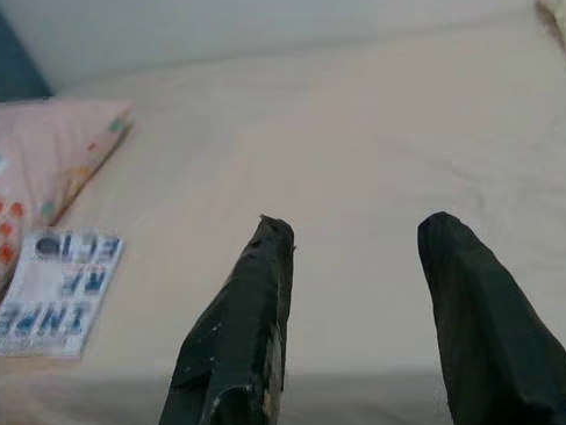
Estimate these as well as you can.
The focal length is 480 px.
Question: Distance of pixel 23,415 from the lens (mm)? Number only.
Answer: 640

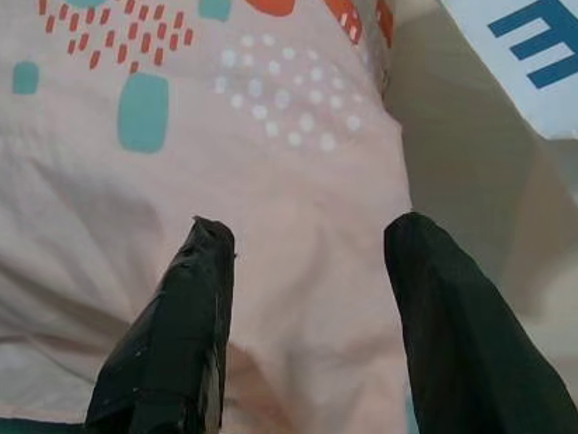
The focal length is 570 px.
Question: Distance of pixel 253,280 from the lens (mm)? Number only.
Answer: 223

